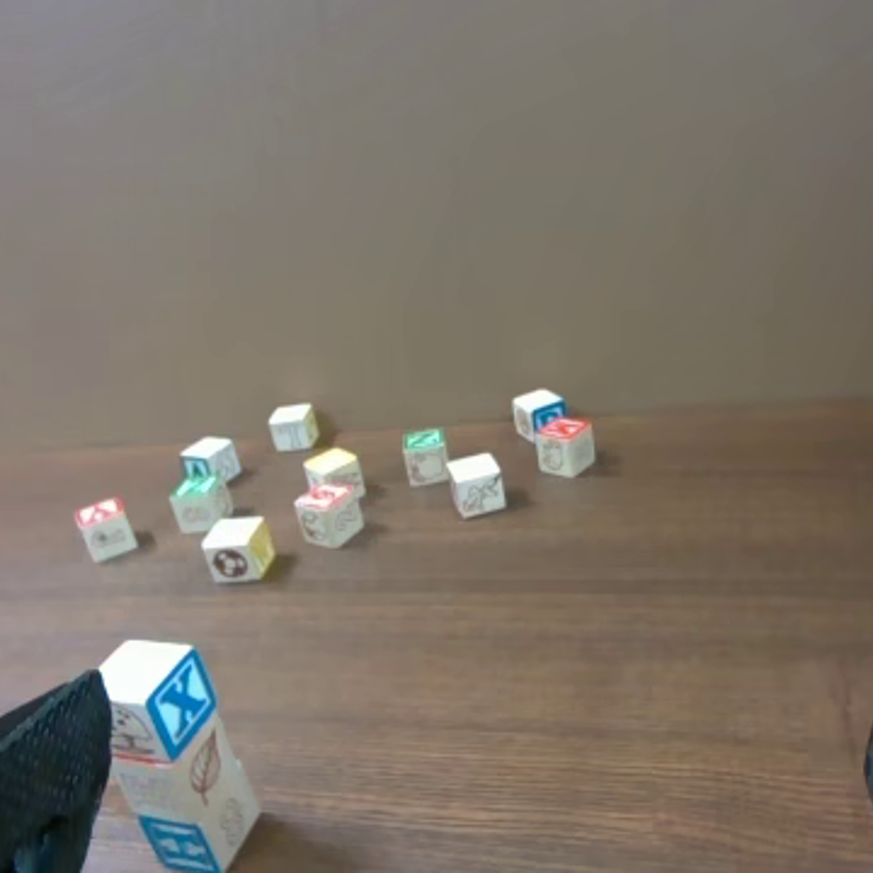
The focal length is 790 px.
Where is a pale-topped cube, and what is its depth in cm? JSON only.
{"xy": [241, 554], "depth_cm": 47.9}
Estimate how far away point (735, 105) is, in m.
0.52
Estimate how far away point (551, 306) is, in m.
0.61
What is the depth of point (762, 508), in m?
0.48
